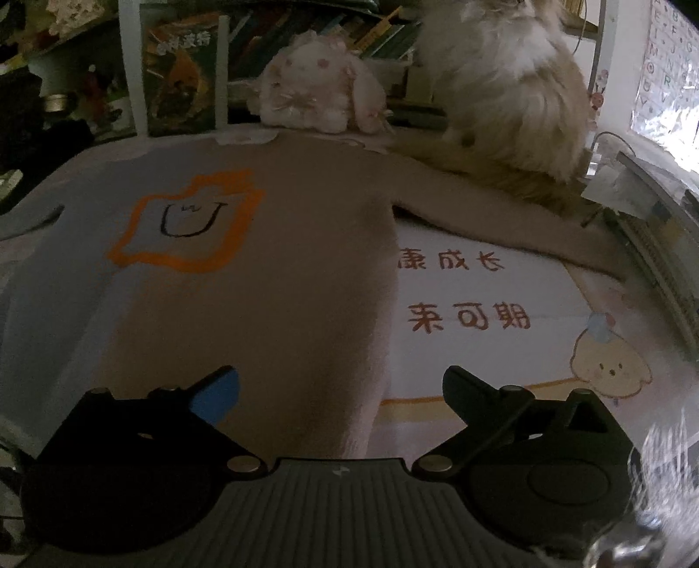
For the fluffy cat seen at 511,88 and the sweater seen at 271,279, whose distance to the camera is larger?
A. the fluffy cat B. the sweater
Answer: A
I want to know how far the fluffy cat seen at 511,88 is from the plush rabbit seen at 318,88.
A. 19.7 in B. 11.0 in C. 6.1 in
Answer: B
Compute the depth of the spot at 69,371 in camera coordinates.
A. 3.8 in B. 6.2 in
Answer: B
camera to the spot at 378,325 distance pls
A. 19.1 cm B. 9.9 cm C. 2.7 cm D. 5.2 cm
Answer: A
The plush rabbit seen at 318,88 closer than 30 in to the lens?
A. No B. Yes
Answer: B
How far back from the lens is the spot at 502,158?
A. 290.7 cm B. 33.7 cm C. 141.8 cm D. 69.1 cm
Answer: B
